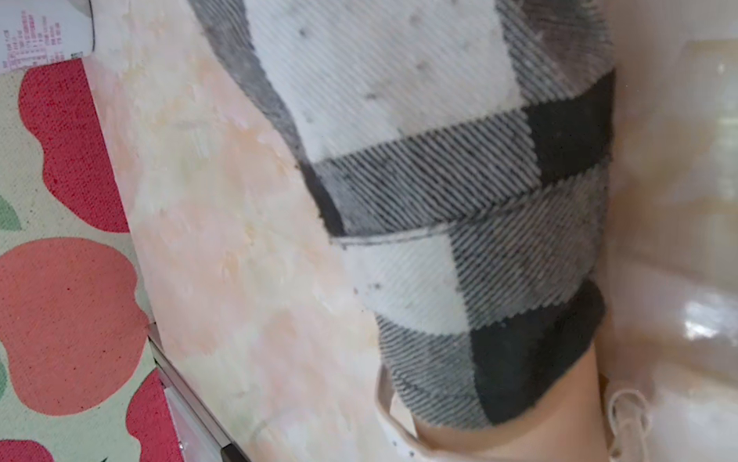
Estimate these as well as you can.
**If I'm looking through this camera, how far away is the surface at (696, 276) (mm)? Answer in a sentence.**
From the viewpoint of this photo, the surface at (696, 276) is 97 millimetres away.

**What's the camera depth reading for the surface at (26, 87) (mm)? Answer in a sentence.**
The distance between the lens and the surface at (26, 87) is 534 millimetres.

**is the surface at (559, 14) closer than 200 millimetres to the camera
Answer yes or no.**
Yes

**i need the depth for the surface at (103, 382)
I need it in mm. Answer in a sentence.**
The scene depth at the surface at (103, 382) is 633 millimetres.

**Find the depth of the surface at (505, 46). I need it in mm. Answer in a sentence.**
The depth of the surface at (505, 46) is 73 millimetres.

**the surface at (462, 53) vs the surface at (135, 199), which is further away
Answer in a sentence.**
Given the surface at (462, 53) and the surface at (135, 199), the farther one from the lens is the surface at (135, 199).

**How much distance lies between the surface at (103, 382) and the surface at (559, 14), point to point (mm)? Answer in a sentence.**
Measured in 3D, the distance from the surface at (103, 382) to the surface at (559, 14) is 673 millimetres.

